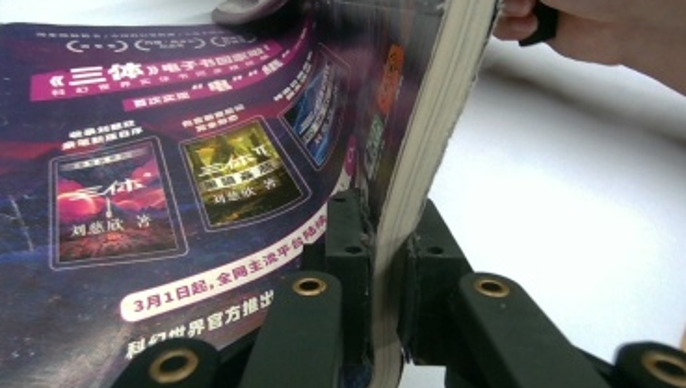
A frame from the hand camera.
Question: distance from camera to the surface at (186, 121)? Roughly is fine. Write numbers in words.
Answer: one hundred ninety millimetres

Question: The surface at (514, 95) farther than the cover seen at (157, 182) by? Roughly is fine. Write numbers in words.
Answer: ninety-five millimetres

Question: What's the depth of the surface at (426, 19) in this frame? Roughly is fine. Write numbers in words.
Answer: seventy-one millimetres

Question: 73 millimetres — is the surface at (194, 309) closer than that to the camera? (Y/N)
Answer: N

Question: What's the distance from my viewpoint to the surface at (348, 244)? Roughly is fine. Write numbers in words.
Answer: eighty-two millimetres

